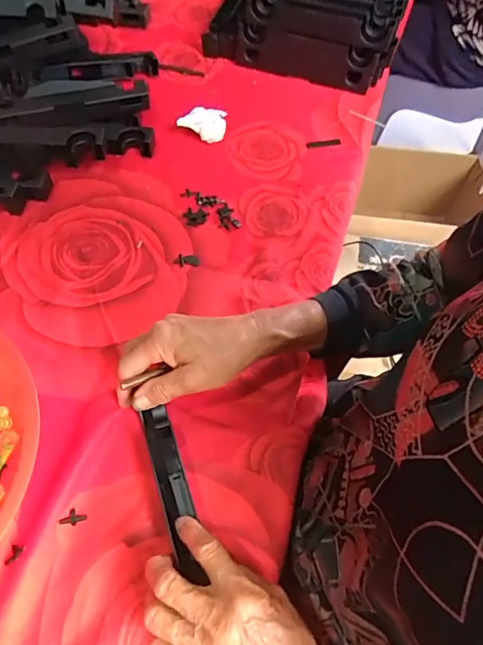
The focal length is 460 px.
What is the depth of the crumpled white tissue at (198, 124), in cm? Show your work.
Edges: (176, 124), (226, 124)
Physical span ≈ 6.4 cm
Span in the image = 226 - 176 = 50 px
Depth = focal length × physical span / span in the image = 460 × 6.4 / 50 = 58.9 cm
